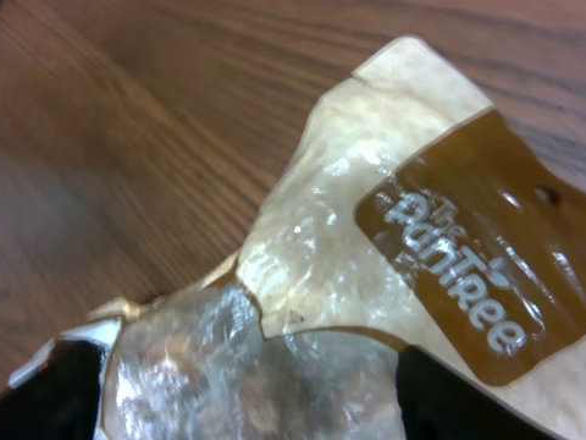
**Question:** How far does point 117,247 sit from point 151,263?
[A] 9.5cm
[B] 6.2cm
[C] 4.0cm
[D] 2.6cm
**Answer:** [D] 2.6cm

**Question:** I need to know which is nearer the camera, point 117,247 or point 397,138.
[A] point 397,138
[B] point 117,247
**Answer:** [A] point 397,138

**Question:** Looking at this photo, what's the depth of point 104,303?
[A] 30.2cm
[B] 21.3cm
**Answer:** [B] 21.3cm

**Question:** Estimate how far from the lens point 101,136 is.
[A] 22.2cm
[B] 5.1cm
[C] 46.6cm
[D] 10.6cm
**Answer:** [A] 22.2cm

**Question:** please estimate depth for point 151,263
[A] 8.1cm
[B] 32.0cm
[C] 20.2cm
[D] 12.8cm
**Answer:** [C] 20.2cm

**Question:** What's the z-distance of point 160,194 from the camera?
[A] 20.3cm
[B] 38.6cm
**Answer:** [A] 20.3cm

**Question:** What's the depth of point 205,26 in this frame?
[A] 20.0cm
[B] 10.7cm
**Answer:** [A] 20.0cm

